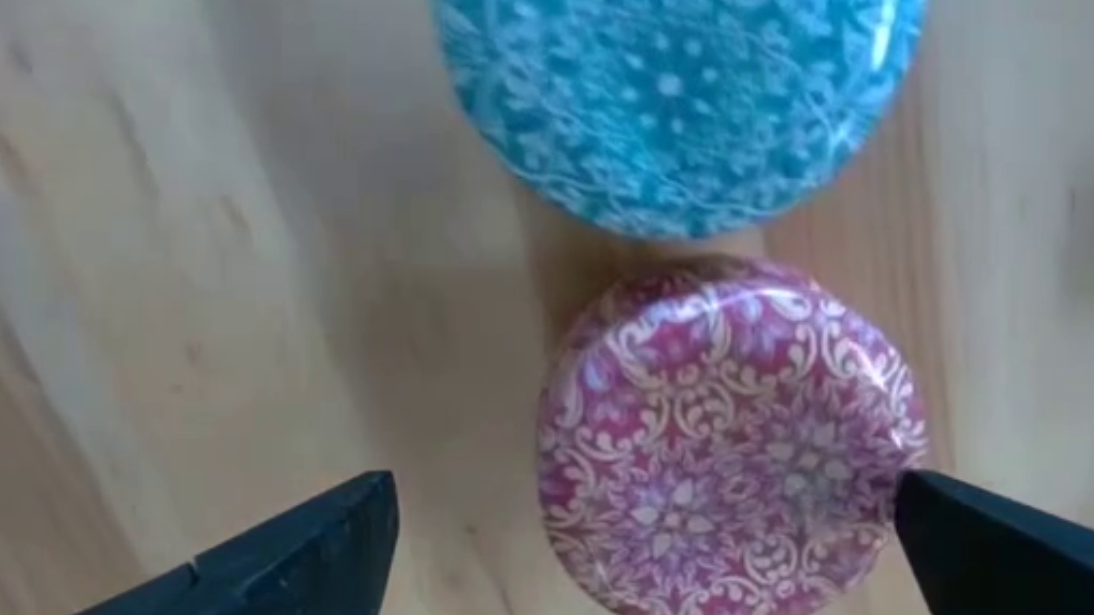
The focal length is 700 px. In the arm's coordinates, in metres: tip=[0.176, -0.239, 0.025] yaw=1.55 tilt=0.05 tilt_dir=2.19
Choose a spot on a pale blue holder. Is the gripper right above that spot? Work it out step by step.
Pale blue holder: at (673, 87)
Going straight down, the gripper lands at: (662, 494)
Error right in the picture ~ -0.001 m
Error up in the picture ~ 0.059 m
Picture right, in the arm's axes = (cos(yaw), sin(yaw)) = (cos(1.55), sin(1.55)) = (0.021, 1.000)
Picture up, in the arm's axes = (-sin(yaw), cos(yaw)) = (-1.000, 0.021)
Move = error right * picture right + error up * picture up = -0.001 * (0.021, 1.000) + 0.059 * (-1.000, 0.021) = (-0.059, 0.000) m
Goal = tip + move = (0.176, -0.239) + (-0.059, 0.000) = (0.117, -0.239) m
Length of the move = sqrt((-0.059)**2 + 0.000**2) = 0.059 m
Lined up (within 0.02 m)? 0.059 >= 0.02, so no
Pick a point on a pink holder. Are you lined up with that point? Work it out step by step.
Pink holder: at (731, 446)
Going straight down, the gripper lands at: (662, 494)
Error right in the picture ~ 0.011 m
Error up in the picture ~ 0.008 m
Picture right, in the arm's axes = (cos(yaw), sin(yaw)) = (cos(1.55), sin(1.55)) = (0.021, 1.000)
Picture up, in the arm's axes = (-sin(yaw), cos(yaw)) = (-1.000, 0.021)
Move = error right * picture right + error up * picture up = 0.011 * (0.021, 1.000) + 0.008 * (-1.000, 0.021) = (-0.008, 0.011) m
Goal = tip + move = (0.176, -0.239) + (-0.008, 0.011) = (0.168, -0.228) m
Length of the move = sqrt((-0.008)**2 + 0.011**2) = 0.014 m
Lined up (within 0.02 m)? 0.014 < 0.02, so yes
